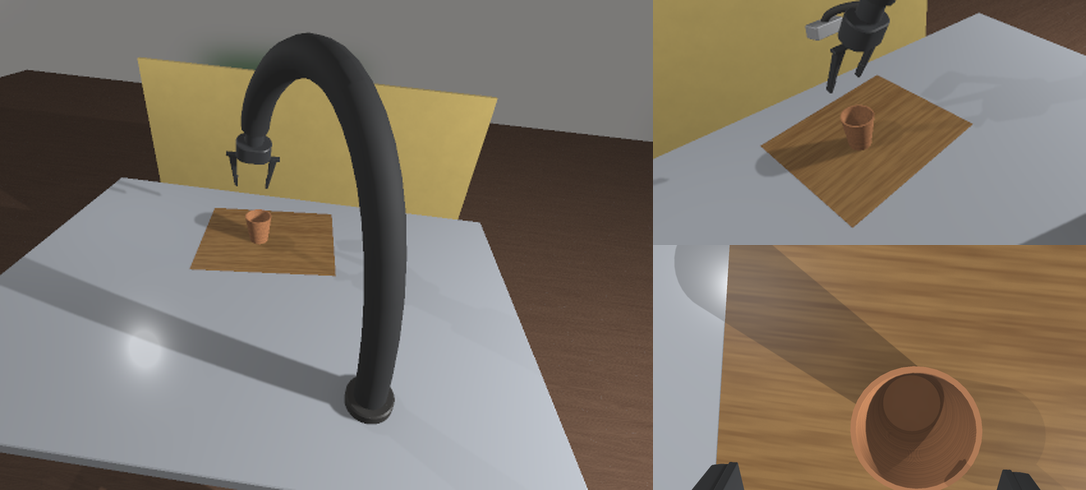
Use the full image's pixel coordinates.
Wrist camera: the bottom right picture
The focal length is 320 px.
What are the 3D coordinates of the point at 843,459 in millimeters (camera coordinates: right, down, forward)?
(-21, 74, 257)

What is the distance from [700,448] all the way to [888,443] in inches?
6.54

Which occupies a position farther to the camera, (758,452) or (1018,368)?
(758,452)

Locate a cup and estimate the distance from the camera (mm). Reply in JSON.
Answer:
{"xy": [916, 429], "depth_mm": 244}

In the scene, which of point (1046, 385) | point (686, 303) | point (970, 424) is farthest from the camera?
point (686, 303)

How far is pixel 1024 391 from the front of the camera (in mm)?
237

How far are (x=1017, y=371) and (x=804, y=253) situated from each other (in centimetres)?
18.3

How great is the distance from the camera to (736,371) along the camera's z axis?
0.259m

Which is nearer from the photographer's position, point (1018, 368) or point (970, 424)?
point (970, 424)

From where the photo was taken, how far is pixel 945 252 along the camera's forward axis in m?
0.234

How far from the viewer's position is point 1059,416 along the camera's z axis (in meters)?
0.236

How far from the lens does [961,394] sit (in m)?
0.170

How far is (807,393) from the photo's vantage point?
0.255 metres

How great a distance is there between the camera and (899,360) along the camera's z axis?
0.803 feet

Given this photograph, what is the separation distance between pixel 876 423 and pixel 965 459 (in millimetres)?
67

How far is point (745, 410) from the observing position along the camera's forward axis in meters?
0.262

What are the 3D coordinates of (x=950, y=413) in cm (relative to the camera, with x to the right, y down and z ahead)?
(5.4, 3.1, 21.3)

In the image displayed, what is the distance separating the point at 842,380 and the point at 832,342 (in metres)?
0.031
